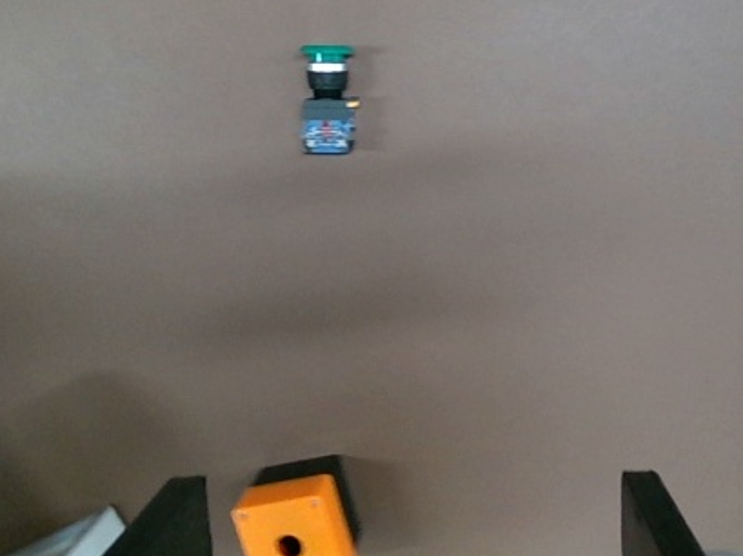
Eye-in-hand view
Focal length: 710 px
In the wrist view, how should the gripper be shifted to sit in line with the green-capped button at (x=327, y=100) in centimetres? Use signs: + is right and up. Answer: -8.3, 11.2
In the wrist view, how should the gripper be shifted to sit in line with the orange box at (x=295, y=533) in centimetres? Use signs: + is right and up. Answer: -11.5, -21.7
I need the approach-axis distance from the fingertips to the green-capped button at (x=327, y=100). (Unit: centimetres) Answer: 36.1
